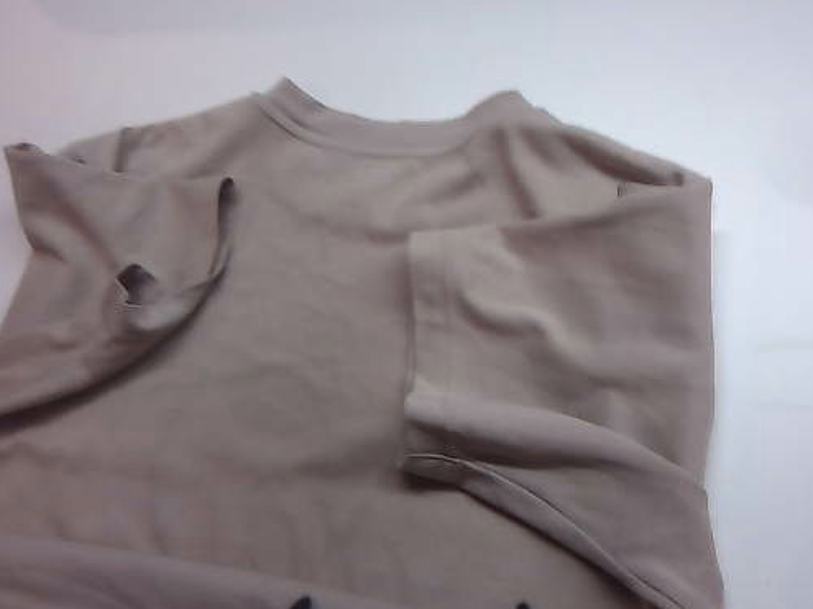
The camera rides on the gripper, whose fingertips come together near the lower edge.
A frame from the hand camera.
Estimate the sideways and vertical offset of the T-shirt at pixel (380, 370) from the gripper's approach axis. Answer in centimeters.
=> To center the T-shirt at pixel (380, 370) on the tool axis, the gripper moves 5 centimeters to the left and 17 centimeters down.
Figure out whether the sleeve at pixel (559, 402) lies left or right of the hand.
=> right
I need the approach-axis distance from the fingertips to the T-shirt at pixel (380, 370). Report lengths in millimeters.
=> The T-shirt at pixel (380, 370) is 280 millimeters ahead.
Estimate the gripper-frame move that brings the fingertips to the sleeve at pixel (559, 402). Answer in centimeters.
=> Using the gripper's own axes, the move from the fingertips to the sleeve at pixel (559, 402) is 5 centimeters to the right, 16 centimeters down and 24 centimeters forward.
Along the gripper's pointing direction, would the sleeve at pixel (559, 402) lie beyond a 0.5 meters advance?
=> No
